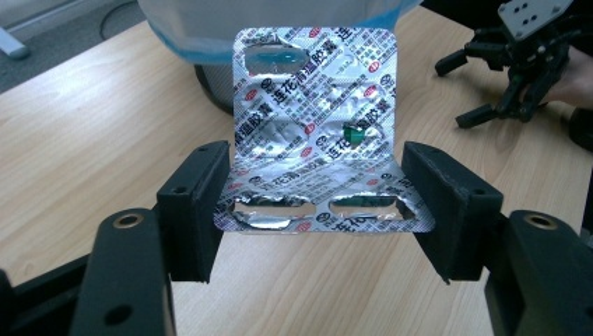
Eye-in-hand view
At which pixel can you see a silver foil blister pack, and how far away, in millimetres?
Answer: (315, 126), 128 millimetres
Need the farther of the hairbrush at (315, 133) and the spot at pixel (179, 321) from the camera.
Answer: I can't tell, because I don't see any hairbrush.
